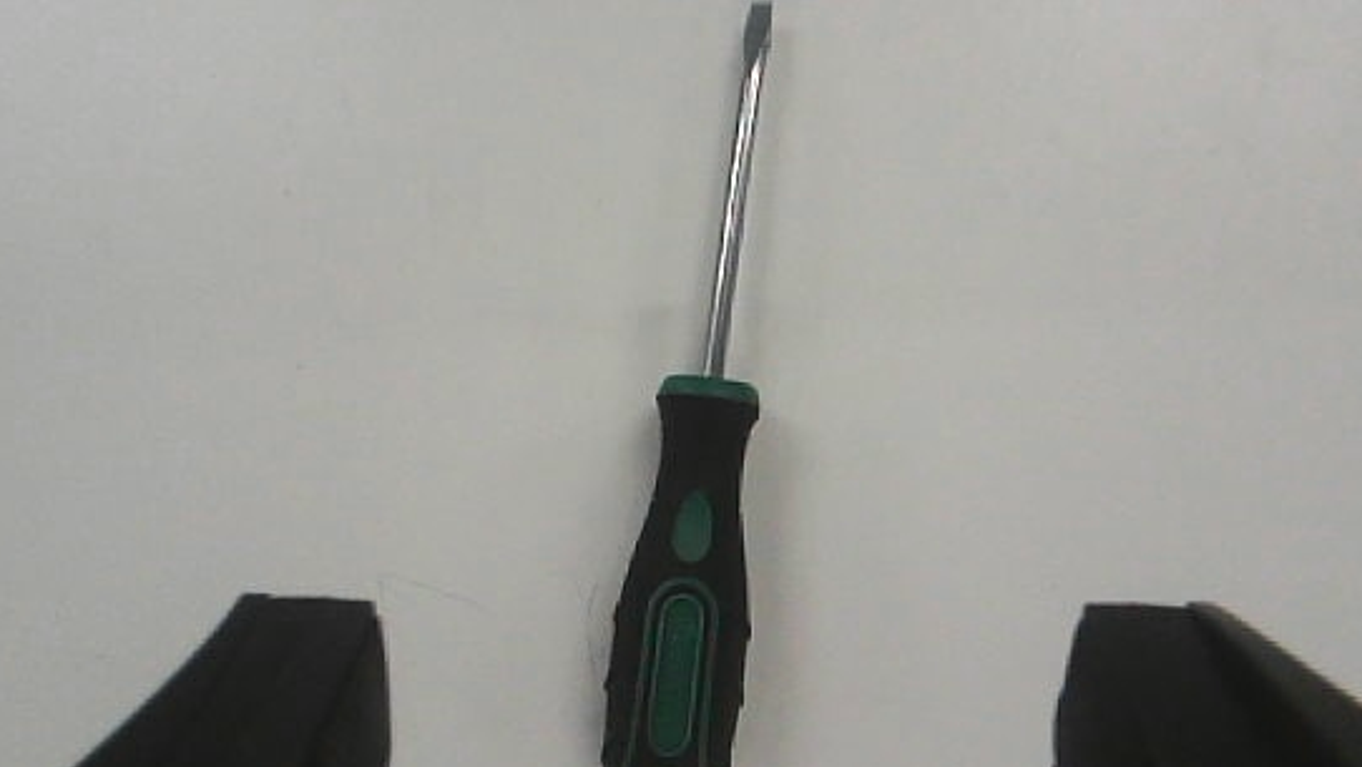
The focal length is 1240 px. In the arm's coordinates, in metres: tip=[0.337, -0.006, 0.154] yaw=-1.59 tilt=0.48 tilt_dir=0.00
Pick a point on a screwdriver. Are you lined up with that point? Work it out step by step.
Screwdriver: at (674, 682)
Where the gripper would land: (735, 574)
Error right in the picture ≈ -0.014 m
Error up in the picture ≈ -0.024 m
Picture right, in the arm's axes = (cos(yaw), sin(yaw)) = (cos(-1.59), sin(-1.59)) = (-0.019, -1.000)
Picture up, in the arm's axes = (-sin(yaw), cos(yaw)) = (1.000, -0.019)
Move = error right × picture right + error up × picture up = -0.014 × (-0.019, -1.000) + (-0.024) × (1.000, -0.019) = (-0.024, 0.014) m
Target = tip + move = (0.337, -0.006) + (-0.024, 0.014) = (0.313, 0.008) m
Distance to move = √((-0.024)² + 0.014²) = 0.028 m
Lined up (within 0.02 m)? 0.028 ≥ 0.02, so no
